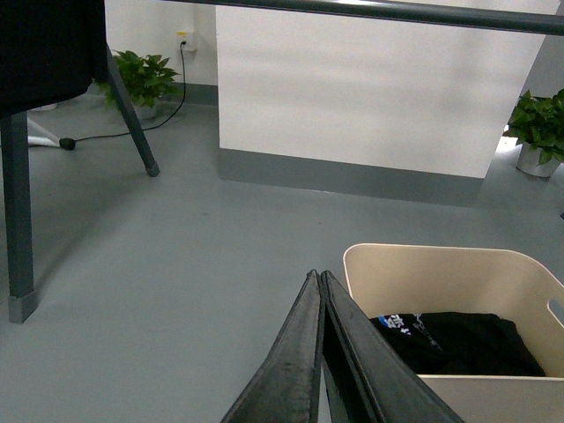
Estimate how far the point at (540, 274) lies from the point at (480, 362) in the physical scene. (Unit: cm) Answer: 18.9cm
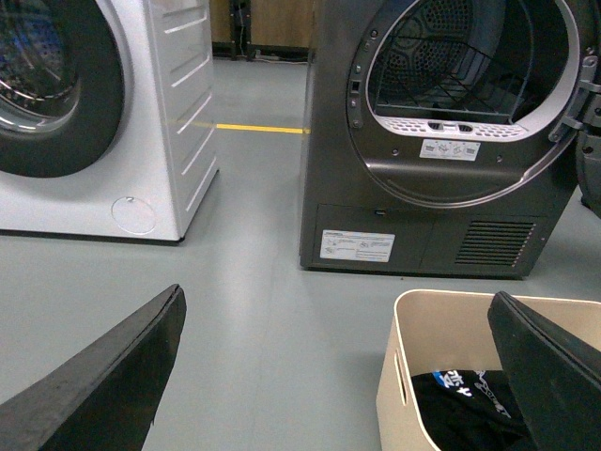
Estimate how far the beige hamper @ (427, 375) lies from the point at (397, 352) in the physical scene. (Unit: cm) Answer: 20.5cm
